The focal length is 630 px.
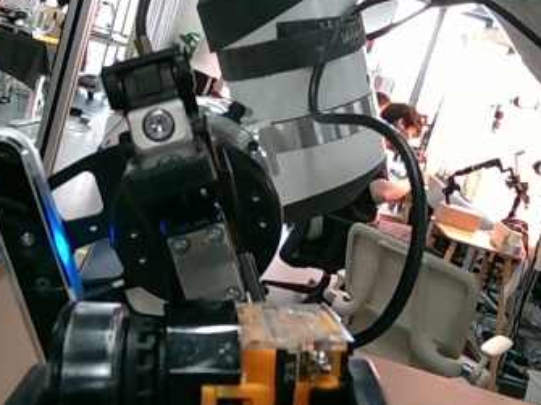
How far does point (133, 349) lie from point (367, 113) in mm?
280

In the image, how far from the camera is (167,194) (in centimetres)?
22.3

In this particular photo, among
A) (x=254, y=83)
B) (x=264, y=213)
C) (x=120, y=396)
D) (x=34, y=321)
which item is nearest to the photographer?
(x=120, y=396)

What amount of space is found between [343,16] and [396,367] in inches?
43.41

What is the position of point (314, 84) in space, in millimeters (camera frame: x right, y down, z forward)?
(26, -71, 371)

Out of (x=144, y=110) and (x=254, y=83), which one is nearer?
(x=144, y=110)

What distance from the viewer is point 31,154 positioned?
0.802 feet

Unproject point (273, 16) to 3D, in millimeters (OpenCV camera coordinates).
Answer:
(2, -110, 364)

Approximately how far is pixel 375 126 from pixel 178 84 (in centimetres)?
17.3

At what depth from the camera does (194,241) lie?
23.5 cm

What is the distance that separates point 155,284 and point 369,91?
0.673 ft

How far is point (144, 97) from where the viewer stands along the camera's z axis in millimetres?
231

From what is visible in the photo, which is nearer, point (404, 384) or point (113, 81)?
point (113, 81)

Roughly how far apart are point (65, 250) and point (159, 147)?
62mm

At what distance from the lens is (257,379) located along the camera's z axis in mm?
140

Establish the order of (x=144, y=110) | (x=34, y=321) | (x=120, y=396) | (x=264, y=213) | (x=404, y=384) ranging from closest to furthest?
1. (x=120, y=396)
2. (x=144, y=110)
3. (x=34, y=321)
4. (x=264, y=213)
5. (x=404, y=384)

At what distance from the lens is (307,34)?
36.5 centimetres

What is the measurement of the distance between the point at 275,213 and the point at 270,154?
9.8cm

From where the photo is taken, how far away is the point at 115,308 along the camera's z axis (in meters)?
0.148

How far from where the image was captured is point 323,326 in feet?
0.505

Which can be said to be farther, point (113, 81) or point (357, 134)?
point (357, 134)

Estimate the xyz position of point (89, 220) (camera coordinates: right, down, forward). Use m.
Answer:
(-0.081, 0.008, 0.278)

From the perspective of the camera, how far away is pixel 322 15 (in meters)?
0.367
